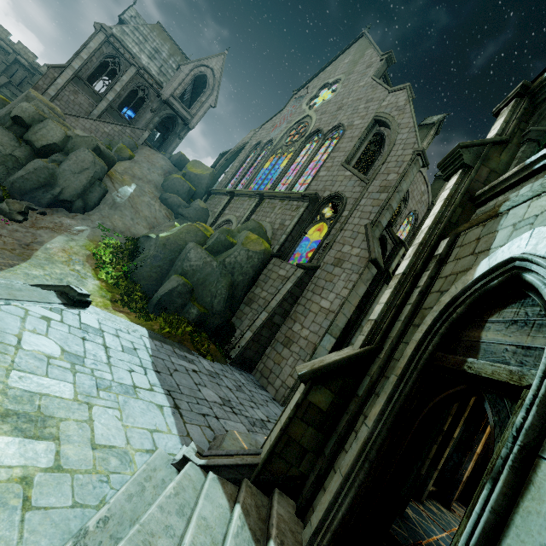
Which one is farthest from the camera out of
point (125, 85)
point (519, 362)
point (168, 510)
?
point (125, 85)

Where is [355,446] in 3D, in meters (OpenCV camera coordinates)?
(1.07, 2.27, 3.56)

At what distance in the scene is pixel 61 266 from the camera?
12133 millimetres

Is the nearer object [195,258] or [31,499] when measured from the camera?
[31,499]

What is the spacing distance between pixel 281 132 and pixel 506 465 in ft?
96.0

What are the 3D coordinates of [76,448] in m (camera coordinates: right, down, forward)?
(-2.60, 2.31, 3.60)

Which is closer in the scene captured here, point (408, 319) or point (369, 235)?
point (408, 319)

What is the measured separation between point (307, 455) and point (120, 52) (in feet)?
125

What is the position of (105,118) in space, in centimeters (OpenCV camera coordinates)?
(-1738, -1605, 2830)

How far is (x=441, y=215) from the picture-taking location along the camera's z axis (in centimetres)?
503

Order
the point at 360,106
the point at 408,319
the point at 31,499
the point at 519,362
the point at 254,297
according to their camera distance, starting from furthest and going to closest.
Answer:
the point at 360,106 > the point at 254,297 > the point at 408,319 > the point at 31,499 > the point at 519,362

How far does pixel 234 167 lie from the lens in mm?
30094

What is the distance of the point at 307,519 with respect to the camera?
12.0 feet

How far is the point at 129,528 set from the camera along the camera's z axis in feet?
9.84

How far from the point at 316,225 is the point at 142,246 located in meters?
11.4

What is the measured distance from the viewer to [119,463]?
3793 mm

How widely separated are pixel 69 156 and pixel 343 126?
18047 millimetres

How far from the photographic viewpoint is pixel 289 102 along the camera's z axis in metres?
29.8

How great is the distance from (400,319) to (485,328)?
5.53ft

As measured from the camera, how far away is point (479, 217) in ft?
13.7

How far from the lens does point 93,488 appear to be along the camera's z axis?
325 cm

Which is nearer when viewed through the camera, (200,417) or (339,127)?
(200,417)

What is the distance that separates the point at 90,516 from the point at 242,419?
516 cm
